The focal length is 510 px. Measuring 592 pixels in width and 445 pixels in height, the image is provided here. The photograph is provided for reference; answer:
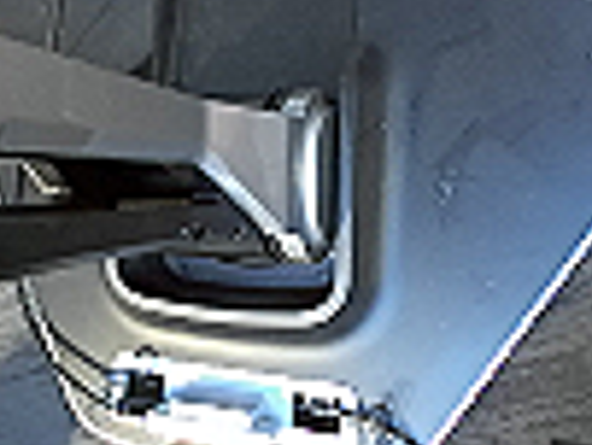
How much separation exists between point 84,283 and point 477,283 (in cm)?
36.1

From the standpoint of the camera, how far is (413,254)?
40.9cm

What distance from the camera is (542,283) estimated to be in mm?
374

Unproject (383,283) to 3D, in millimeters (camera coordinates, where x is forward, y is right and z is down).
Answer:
(414, 71, 50)

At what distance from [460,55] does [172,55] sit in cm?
27.4

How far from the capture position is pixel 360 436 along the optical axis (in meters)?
0.41

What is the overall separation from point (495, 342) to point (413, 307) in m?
0.06

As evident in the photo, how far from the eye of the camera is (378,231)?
418 mm

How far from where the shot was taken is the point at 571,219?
371 millimetres

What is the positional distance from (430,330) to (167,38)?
0.37m

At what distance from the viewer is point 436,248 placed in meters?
0.40

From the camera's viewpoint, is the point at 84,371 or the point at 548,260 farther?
the point at 84,371

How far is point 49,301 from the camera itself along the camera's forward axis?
50.8 cm

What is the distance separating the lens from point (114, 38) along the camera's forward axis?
50.7 centimetres

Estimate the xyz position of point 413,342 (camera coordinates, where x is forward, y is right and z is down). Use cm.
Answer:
(40.1, 9.1, 9.4)

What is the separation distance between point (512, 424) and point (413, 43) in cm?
46.1

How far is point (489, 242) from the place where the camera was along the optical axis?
1.279 feet

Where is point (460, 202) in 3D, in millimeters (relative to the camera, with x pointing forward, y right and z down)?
(400, 128, -16)

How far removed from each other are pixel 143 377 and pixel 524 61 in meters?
0.42
